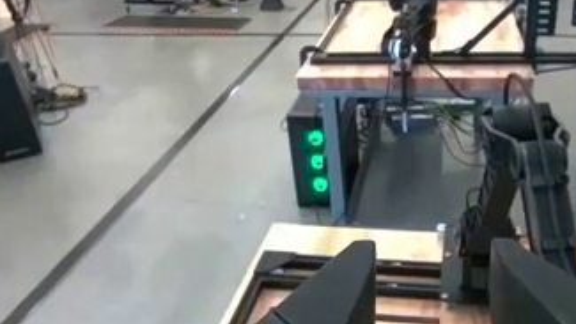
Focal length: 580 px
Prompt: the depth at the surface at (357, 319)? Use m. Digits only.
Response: 0.08

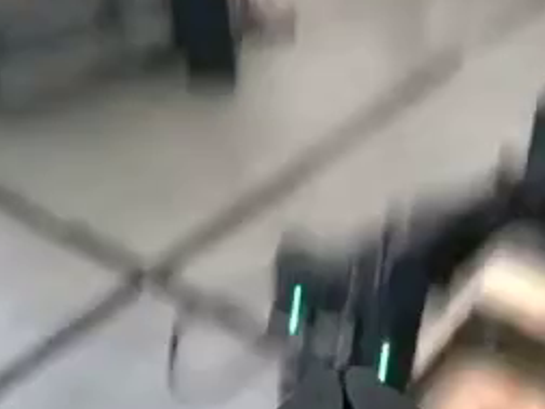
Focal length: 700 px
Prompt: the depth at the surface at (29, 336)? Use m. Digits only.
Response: 2.17

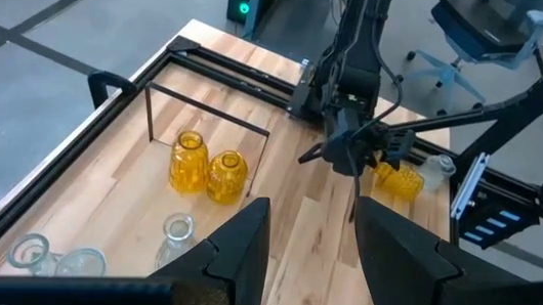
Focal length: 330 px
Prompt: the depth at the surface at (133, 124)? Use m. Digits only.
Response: 0.67

